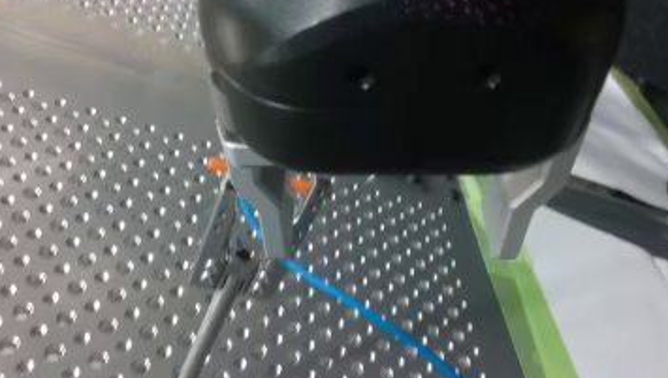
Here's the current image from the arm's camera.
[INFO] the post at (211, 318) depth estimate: 225 mm
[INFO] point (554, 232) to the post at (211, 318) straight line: 397 mm
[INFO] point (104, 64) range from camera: 450 mm
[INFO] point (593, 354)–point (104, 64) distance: 437 mm
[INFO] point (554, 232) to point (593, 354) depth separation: 99 mm
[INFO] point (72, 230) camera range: 330 mm
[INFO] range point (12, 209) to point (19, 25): 190 mm
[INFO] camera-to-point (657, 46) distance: 975 mm
